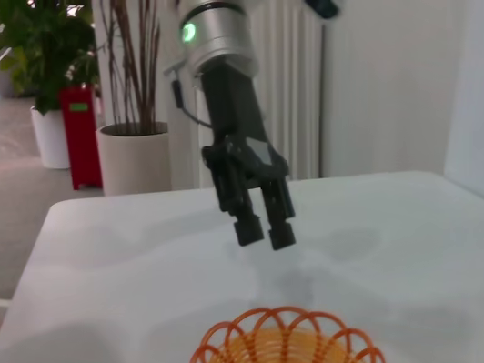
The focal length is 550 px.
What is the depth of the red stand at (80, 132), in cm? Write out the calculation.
Actual span: about 54.0 cm
Edge pixels: (76, 86), (86, 184)
Span in the image = sqrt((86 - 76)^2 + (184 - 86)^2) = 99 px
Distance from the camera = focal length * actual span / span in the image = 550 * 54.0 / 99 = 300.0 cm
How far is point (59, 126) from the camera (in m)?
3.368
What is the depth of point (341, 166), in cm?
146.5
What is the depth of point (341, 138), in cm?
144.6
